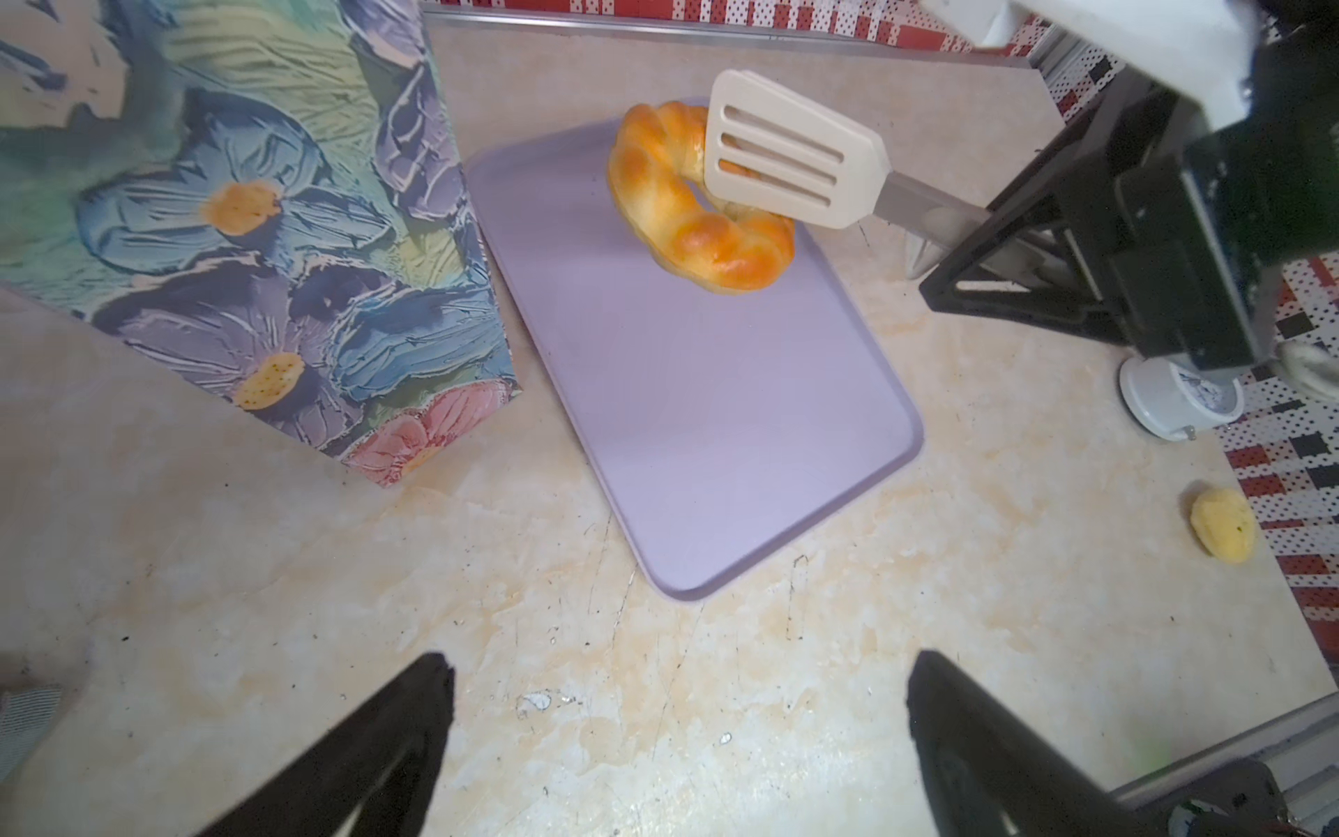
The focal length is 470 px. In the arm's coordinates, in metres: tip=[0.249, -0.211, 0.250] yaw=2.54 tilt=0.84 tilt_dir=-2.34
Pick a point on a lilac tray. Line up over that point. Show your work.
Lilac tray: at (709, 420)
Where the gripper would land: (608, 627)
Offset right in the image ~ 0.072 m
Offset up in the image ~ 0.142 m
Image right, in the arm's axes = (cos(yaw), sin(yaw)) = (cos(2.54), sin(2.54)) = (-0.824, 0.566)
Image up, in the arm's axes = (-sin(yaw), cos(yaw)) = (-0.566, -0.824)
Move = offset right * image right + offset up * image up = 0.072 * (-0.824, 0.566) + 0.142 * (-0.566, -0.824) = (-0.140, -0.076) m
Target = tip + move = (0.249, -0.211) + (-0.140, -0.076) = (0.109, -0.287) m
Length of the move = sqrt((-0.140)**2 + (-0.076)**2) = 0.159 m
Lined up before the move (within 0.02 m)? 0.159 >= 0.02, so no
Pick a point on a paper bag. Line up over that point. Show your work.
Paper bag: at (238, 217)
Where the gripper would land: (608, 627)
Offset right in the image ~ -0.125 m
Offset up in the image ~ 0.115 m
Image right, in the arm's axes = (cos(yaw), sin(yaw)) = (cos(2.54), sin(2.54)) = (-0.824, 0.566)
Image up, in the arm's axes = (-sin(yaw), cos(yaw)) = (-0.566, -0.824)
Move = offset right * image right + offset up * image up = -0.125 * (-0.824, 0.566) + 0.115 * (-0.566, -0.824) = (0.038, -0.166) m
Target = tip + move = (0.249, -0.211) + (0.038, -0.166) = (0.287, -0.377) m
Length of the move = sqrt(0.038**2 + (-0.166)**2) = 0.170 m
Lined up before the move (within 0.02 m)? 0.170 >= 0.02, so no
